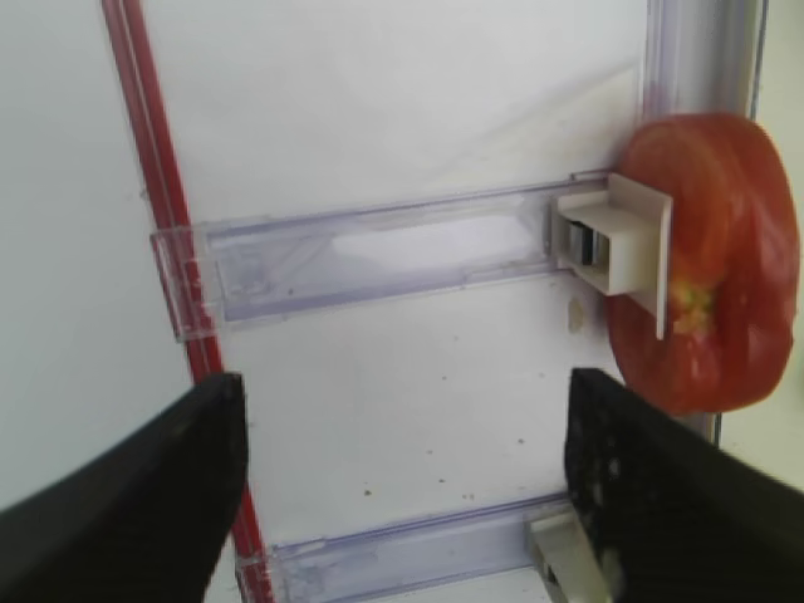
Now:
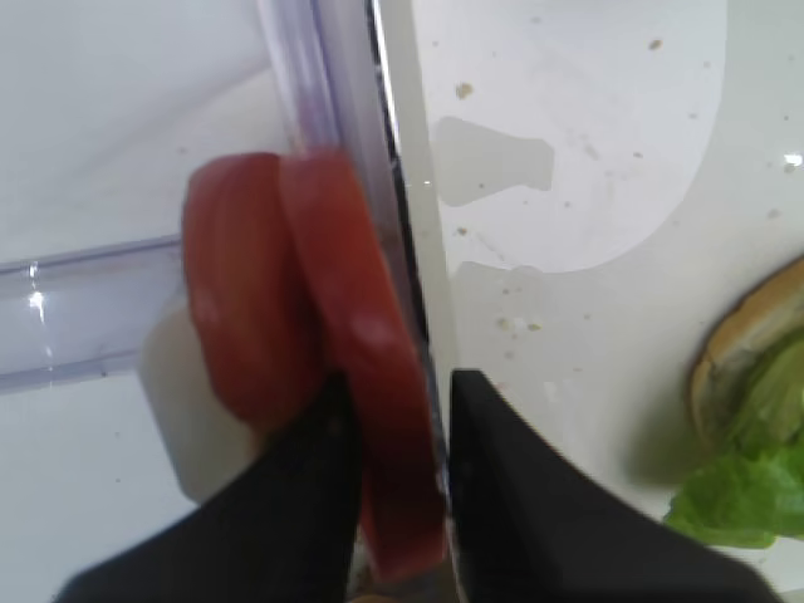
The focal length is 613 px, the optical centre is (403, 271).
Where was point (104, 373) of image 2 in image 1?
[463, 287]
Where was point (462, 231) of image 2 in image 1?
hidden
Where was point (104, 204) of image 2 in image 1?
[502, 157]
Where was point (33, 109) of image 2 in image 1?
[476, 87]
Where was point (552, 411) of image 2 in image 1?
hidden
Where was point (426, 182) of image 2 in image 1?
hidden
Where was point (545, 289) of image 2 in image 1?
hidden
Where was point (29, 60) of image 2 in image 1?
[484, 52]
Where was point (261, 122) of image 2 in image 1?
[621, 103]
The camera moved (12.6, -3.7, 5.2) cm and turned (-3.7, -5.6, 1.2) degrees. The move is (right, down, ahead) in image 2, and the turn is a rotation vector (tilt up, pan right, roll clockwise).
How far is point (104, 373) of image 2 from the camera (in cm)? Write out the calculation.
In image 1: (463, 287)
Lens distortion: small
Without the rotation = (463, 287) rotated by (3.7, 5.6, -1.2) degrees = (524, 245)
Shift in x = 524 - 104 = 420 px
Pixels from centre = 524 - 403 = 121 px
Depth = (focal length * move right - pixels from centre * move ahead) / shift = (613 * 12.6 - 121 * 5.2) / 420 = (7723.8 - 629.2) / 420 = 7094.6 / 420 = 16.9 cm
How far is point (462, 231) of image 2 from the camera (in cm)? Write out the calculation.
In image 1: hidden, so can't triangulate
Depth: about 15.8 cm
